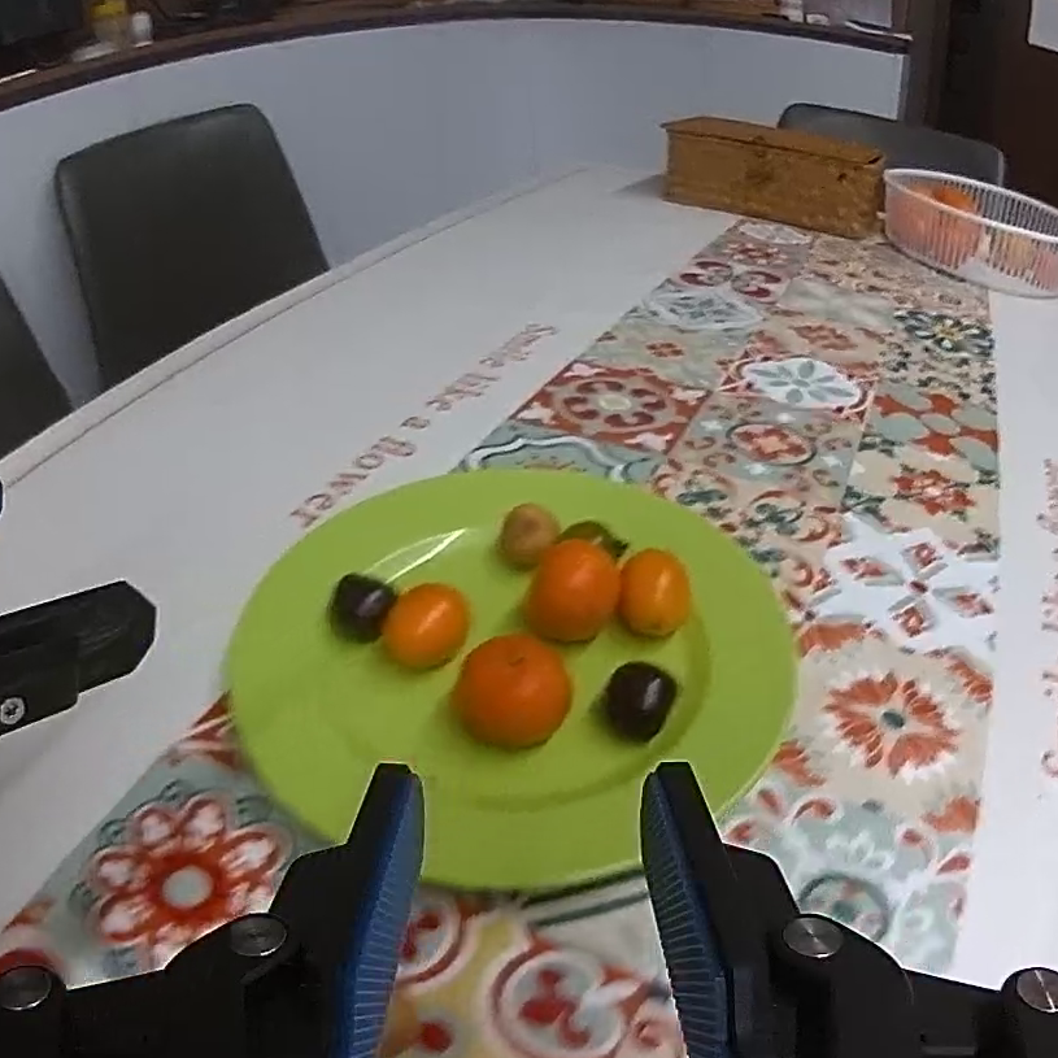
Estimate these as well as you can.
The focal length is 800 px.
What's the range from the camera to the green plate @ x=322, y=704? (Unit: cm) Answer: ~29.3 cm
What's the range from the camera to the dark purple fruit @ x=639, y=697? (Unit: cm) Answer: ~27.6 cm
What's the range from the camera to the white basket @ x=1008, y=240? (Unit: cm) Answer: ~69.8 cm
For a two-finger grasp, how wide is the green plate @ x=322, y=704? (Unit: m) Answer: ~0.214 m
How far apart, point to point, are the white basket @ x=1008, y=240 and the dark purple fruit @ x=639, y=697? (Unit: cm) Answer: ~74.8 cm
